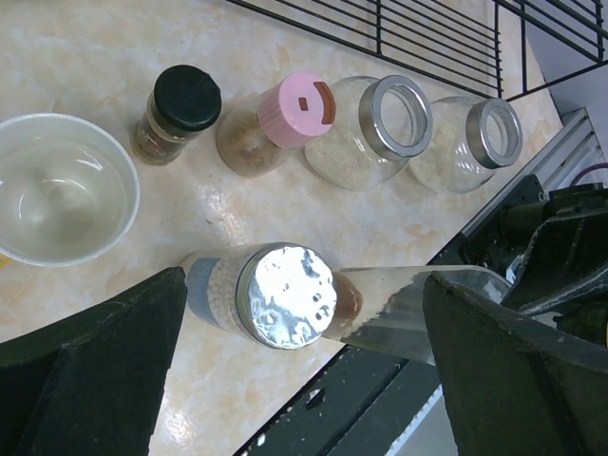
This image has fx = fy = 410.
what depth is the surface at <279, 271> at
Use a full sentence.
The picture puts the surface at <279, 271> at a depth of 21.7 cm.
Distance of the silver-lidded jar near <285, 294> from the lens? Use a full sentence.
The silver-lidded jar near <285, 294> appears at a camera distance of 21.7 cm.
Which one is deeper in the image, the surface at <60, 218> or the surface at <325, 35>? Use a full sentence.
For the surface at <325, 35> versus the surface at <60, 218>, the deeper object is the surface at <325, 35>.
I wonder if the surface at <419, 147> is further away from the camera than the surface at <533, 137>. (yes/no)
no
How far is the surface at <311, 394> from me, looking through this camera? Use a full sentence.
Seen from the camera, the surface at <311, 394> lies at a depth of 38.9 cm.
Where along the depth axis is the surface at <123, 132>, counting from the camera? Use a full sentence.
Along the camera's viewing axis, the surface at <123, 132> is 32.5 cm out.
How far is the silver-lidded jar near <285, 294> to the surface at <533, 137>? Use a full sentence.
The 3D distance between the silver-lidded jar near <285, 294> and the surface at <533, 137> comes to 56.1 cm.
